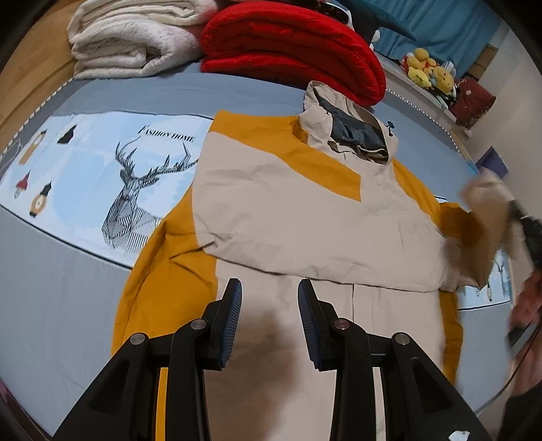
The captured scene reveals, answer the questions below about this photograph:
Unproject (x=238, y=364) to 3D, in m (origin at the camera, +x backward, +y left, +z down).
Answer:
(-0.195, 0.034, 0.149)

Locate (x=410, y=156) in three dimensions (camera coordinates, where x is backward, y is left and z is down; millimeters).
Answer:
(-508, -435, -229)

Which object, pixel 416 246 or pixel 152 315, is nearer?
pixel 152 315

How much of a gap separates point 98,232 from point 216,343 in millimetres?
280

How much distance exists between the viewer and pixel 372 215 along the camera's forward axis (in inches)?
13.46

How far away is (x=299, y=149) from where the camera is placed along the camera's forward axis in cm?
33.8

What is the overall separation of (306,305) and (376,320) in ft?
0.744

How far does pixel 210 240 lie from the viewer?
9.57 inches

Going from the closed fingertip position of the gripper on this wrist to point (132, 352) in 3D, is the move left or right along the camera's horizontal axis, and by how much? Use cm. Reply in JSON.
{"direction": "left", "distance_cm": 5.2}

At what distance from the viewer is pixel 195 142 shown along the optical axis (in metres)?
0.336

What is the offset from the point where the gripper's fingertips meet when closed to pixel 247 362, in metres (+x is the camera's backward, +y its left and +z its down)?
(-0.067, 0.024, 0.113)

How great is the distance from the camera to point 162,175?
0.292 meters

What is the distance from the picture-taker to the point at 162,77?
16.71 inches

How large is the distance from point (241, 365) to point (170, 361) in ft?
0.572

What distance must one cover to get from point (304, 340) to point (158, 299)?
177 mm

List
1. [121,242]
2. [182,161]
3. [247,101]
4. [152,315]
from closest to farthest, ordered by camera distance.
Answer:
1. [152,315]
2. [121,242]
3. [182,161]
4. [247,101]

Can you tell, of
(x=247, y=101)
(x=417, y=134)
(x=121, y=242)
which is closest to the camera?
(x=121, y=242)

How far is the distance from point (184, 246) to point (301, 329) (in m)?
0.170

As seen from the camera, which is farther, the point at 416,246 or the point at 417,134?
the point at 417,134

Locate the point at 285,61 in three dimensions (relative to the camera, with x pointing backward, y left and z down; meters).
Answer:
(-0.434, -0.043, -0.462)

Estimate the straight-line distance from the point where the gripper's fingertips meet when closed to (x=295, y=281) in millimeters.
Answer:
131

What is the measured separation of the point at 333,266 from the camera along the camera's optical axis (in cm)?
27.7

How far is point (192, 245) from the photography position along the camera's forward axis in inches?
9.31

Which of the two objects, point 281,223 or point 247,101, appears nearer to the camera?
point 281,223

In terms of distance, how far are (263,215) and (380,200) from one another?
24.9cm

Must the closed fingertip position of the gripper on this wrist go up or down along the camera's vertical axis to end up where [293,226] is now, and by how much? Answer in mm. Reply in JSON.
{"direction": "up", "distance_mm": 40}

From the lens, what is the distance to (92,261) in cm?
20.8
